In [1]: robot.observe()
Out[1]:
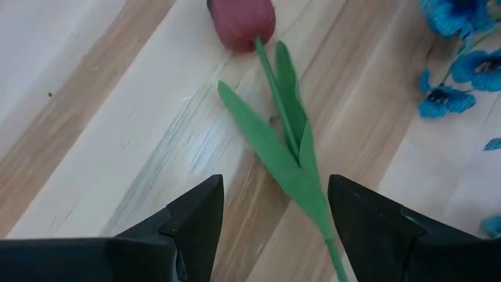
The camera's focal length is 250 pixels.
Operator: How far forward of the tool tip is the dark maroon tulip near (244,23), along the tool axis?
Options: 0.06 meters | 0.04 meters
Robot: 0.06 meters
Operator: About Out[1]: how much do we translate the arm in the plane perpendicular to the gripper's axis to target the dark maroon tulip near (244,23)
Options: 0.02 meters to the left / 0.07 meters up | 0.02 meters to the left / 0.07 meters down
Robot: 0.02 meters to the left / 0.07 meters up
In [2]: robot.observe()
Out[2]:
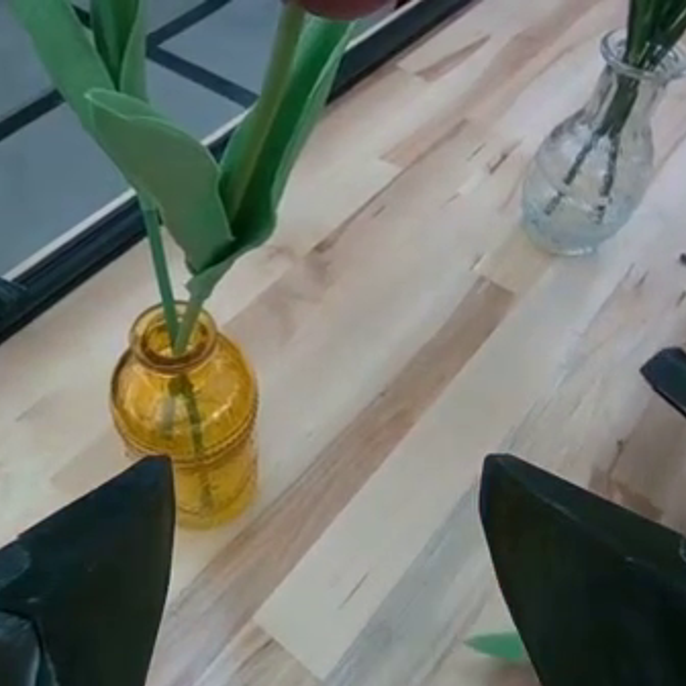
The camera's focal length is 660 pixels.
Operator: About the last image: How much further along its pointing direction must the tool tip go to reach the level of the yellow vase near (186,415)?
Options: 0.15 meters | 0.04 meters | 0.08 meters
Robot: 0.15 meters
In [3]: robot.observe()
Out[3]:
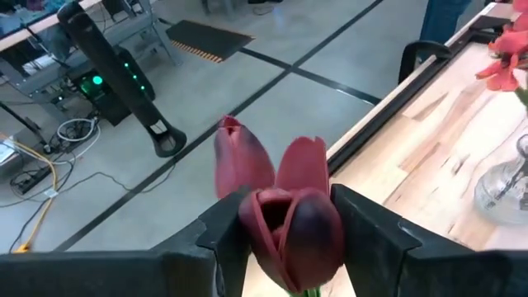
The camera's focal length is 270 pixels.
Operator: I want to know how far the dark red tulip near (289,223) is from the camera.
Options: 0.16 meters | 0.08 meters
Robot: 0.08 meters
